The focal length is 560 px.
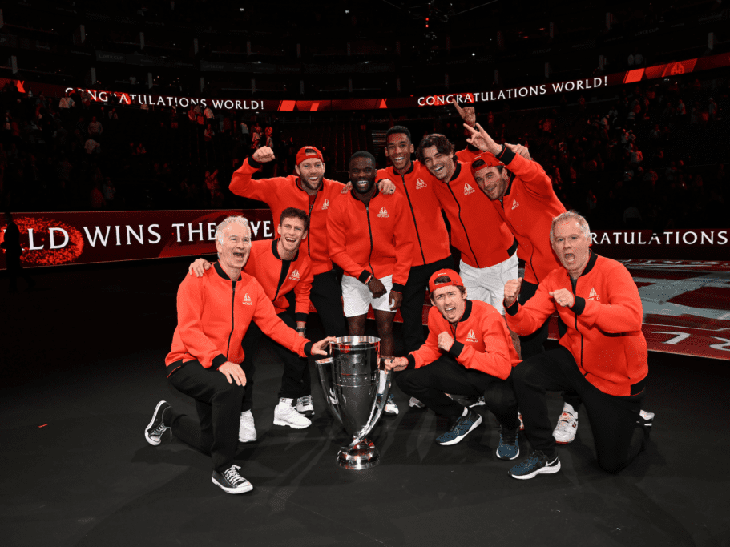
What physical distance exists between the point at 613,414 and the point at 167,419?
2.61 meters

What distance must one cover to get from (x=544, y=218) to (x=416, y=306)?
1.18 meters

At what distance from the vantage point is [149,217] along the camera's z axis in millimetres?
14294

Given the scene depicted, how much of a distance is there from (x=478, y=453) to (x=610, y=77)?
27857 mm

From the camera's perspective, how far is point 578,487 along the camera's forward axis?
2.85 metres

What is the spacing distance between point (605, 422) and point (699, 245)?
12686 millimetres

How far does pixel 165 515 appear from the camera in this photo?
2.69 m

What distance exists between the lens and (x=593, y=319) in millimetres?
2768

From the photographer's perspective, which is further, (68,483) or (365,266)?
(365,266)

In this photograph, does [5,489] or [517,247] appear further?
[517,247]

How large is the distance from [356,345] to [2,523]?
1.93 metres

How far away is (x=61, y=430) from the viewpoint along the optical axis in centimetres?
380

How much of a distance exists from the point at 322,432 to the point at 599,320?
1.96 meters

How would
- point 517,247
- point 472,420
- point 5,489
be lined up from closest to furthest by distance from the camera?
1. point 5,489
2. point 472,420
3. point 517,247

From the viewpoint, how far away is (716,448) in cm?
323

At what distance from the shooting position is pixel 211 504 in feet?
9.18

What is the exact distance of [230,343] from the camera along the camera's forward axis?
11.1 feet

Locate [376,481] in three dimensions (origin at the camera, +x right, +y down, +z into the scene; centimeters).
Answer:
(6, 112, 300)

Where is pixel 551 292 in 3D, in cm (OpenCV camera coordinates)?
(97, 10, 289)

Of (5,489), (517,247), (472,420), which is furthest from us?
(517,247)

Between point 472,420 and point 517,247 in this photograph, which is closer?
point 472,420

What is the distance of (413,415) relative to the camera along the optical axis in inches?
159

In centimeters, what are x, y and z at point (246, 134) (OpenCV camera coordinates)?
(-437, -514, 2049)
